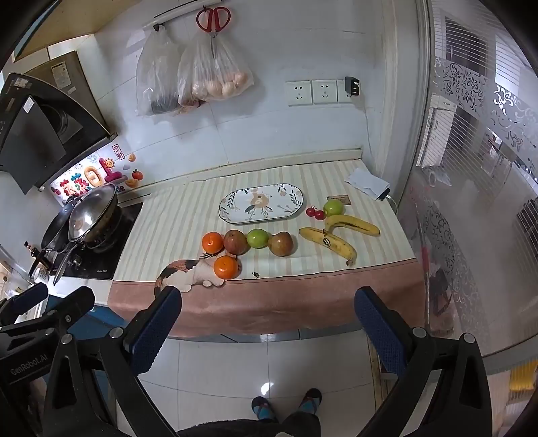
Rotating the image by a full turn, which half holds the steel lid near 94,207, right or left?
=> left
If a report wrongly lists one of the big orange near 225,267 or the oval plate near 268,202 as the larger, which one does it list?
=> the big orange
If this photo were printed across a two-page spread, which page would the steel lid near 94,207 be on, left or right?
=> left
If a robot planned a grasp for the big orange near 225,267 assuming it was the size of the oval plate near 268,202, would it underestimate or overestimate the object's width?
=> overestimate
